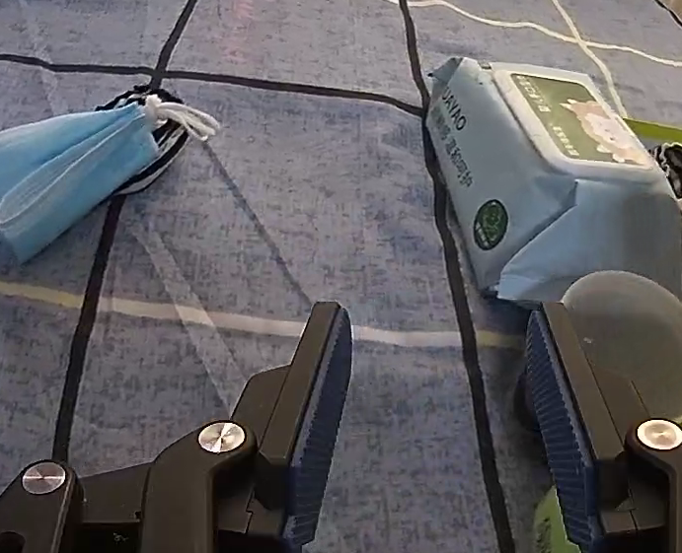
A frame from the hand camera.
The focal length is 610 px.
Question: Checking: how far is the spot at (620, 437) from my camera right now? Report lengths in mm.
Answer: 79 mm

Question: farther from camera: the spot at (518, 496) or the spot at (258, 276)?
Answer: The spot at (258, 276)

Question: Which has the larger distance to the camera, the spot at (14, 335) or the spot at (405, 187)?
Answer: The spot at (405, 187)

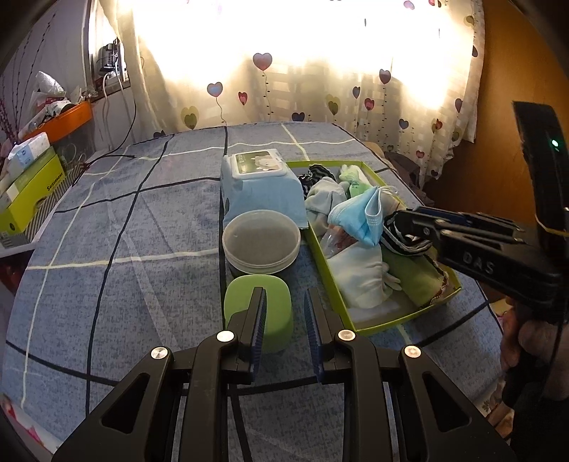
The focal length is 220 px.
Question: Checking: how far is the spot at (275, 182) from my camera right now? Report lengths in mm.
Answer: 242 mm

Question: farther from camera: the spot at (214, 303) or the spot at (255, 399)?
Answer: The spot at (214, 303)

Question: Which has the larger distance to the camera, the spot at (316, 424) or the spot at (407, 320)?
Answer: The spot at (407, 320)

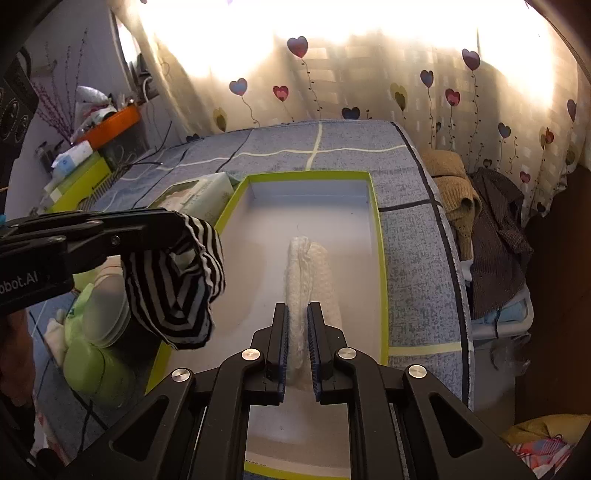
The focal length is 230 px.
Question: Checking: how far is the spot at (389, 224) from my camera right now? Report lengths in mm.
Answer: 224 mm

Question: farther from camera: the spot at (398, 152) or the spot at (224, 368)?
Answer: The spot at (398, 152)

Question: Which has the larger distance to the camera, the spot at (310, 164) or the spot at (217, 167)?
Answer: The spot at (217, 167)

